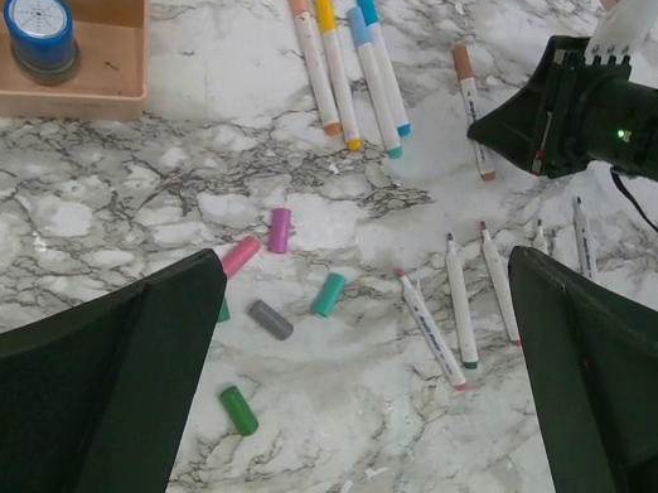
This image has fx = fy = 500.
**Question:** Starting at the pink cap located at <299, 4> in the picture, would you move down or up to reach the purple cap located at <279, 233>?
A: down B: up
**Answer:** A

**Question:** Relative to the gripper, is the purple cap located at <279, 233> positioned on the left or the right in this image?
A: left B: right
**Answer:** A

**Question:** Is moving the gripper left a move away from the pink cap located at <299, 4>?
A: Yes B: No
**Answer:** B

